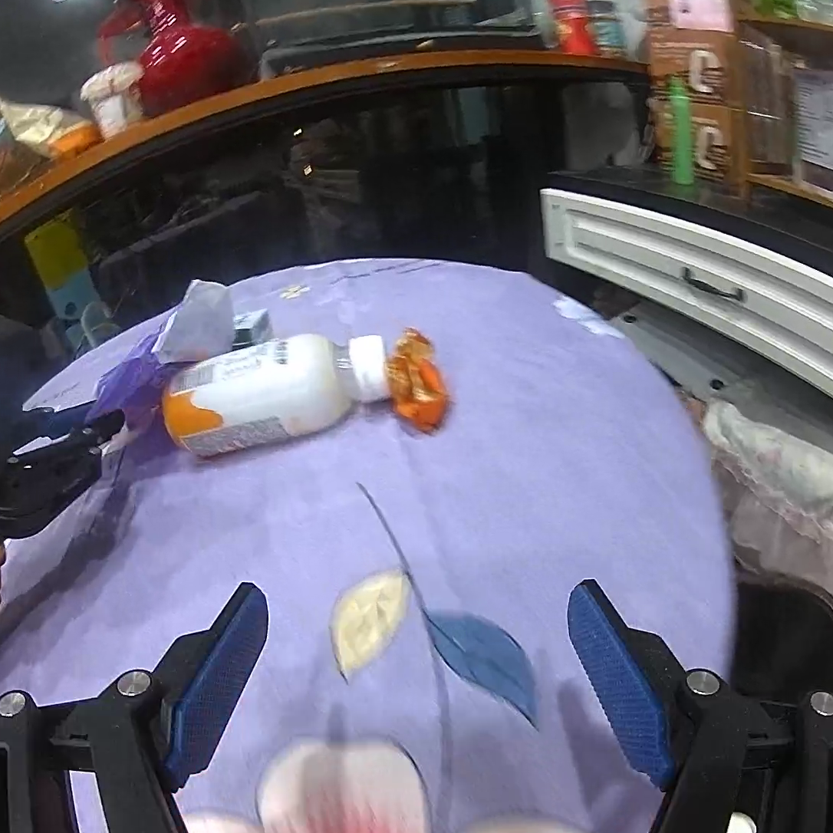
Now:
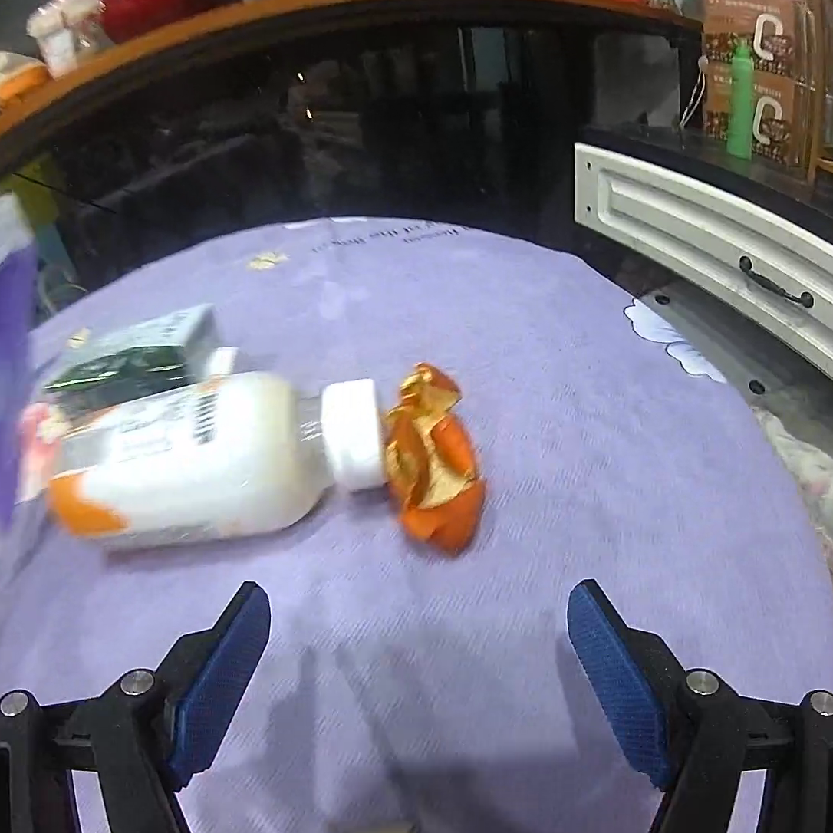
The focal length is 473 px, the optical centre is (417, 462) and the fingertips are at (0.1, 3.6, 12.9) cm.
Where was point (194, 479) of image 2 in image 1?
[273, 387]
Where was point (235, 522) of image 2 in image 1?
[295, 418]
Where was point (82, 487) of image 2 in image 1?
[194, 399]
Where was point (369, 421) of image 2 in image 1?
[377, 354]
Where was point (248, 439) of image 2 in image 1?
[308, 363]
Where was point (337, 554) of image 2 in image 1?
[359, 439]
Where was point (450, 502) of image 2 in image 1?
[425, 402]
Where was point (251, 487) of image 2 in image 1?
[309, 391]
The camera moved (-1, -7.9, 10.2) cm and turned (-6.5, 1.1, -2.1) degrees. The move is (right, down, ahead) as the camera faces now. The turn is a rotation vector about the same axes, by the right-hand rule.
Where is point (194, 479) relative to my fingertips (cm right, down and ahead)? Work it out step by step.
Match in image 1: (273, 387)
Lens distortion: noticeable, but triangulation still works here
Corrected for the turn = (273, 387) rotated by (6.5, -1.1, 2.1) degrees = (263, 324)
Disparity in y = 324 - 479 = -155 px
Pixels from centre = 324 - 462 = -138 px
Depth = (focal length · move down - pixels from centre · move ahead) / disparity = (473 · (-7.9) - (-138) · 10.2) / (-155) = (-3736.7 - (-1407.6)) / (-155) = -2329.1 / (-155) = 15.0 cm
Right of the camera ≈ -7.7 cm
Down from the camera ≈ 0.6 cm
Offset = (right, down, depth) - fingertips = (-7.7, 0.6, 15.0) - (0.1, 3.6, 12.9) = (-7.8, -3.0, 2.1) cm
Between the fingers? no
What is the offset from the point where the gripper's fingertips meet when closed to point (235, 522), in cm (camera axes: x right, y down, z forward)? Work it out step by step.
Match in image 1: (295, 418)
Lens distortion: small
Corrected for the turn = (295, 418) rotated by (6.5, -1.1, 2.1) degrees = (286, 358)
Disparity in y = 358 - 522 = -164 px
Pixels from centre = 358 - 462 = -104 px
Depth = (focal length · move down - pixels from centre · move ahead) / disparity = (473 · (-7.9) - (-104) · 10.2) / (-164) = (-3736.7 - (-1060.8)) / (-164) = -2675.9 / (-164) = 16.3 cm
Right of the camera ≈ -6.6 cm
Down from the camera ≈ 2.2 cm
Offset = (right, down, depth) - fingertips = (-6.6, 2.2, 16.3) - (0.1, 3.6, 12.9) = (-6.7, -1.4, 3.4) cm
Between the fingers? no
